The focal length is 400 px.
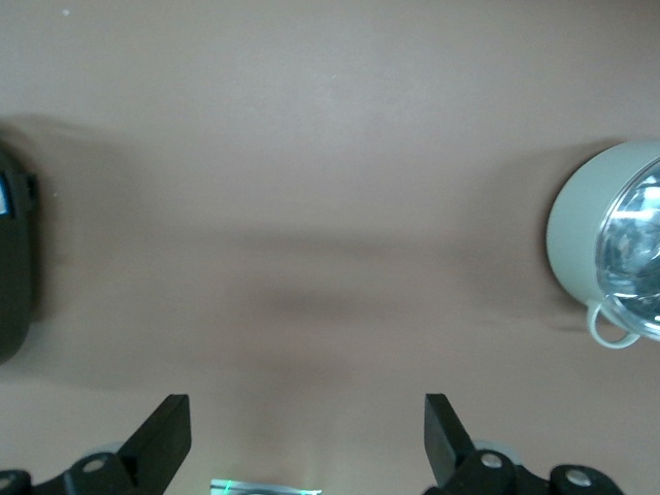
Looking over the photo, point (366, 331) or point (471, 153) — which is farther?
point (366, 331)

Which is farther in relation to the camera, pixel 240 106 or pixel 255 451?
pixel 255 451

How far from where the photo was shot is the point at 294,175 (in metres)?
0.573

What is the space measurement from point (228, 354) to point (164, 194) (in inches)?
10.52

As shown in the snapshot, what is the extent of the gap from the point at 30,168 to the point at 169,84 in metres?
0.244

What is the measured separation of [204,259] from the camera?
0.604 m

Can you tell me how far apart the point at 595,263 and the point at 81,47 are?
28.23 inches

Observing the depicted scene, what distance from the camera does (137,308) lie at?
62.5cm

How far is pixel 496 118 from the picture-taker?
551 millimetres

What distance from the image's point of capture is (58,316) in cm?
63.0

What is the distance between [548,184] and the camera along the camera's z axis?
0.571m

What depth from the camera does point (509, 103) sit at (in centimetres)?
54.6

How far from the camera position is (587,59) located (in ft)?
1.743

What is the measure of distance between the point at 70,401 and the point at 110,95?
502 mm

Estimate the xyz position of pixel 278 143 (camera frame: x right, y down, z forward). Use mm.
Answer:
(-76, -152, 563)

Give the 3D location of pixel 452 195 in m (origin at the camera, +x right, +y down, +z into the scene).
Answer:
(0.172, -0.082, 0.577)

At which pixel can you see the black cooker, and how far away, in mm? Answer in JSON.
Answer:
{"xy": [14, 268], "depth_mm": 539}
